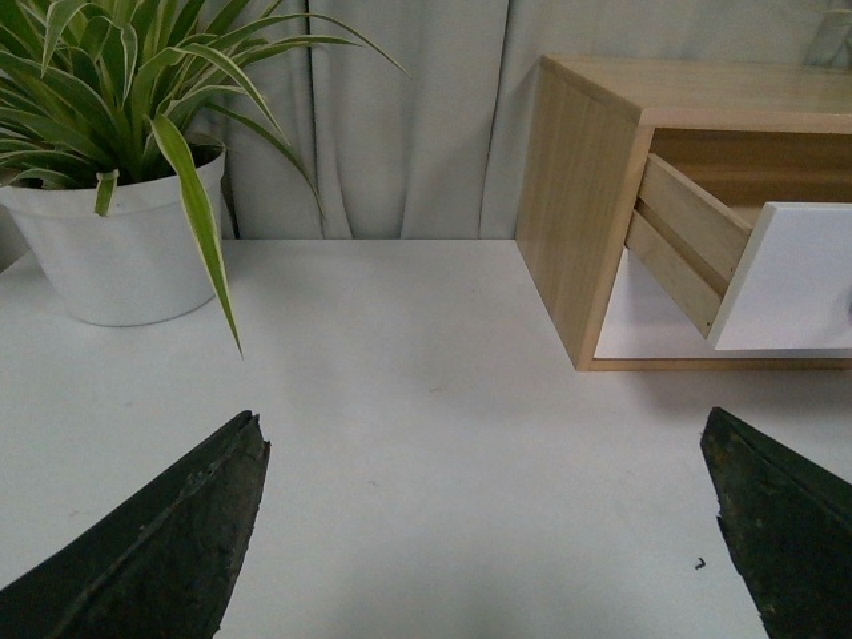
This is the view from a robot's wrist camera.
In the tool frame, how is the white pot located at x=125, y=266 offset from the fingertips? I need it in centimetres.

left 25.6, down 10.7, forward 32.2

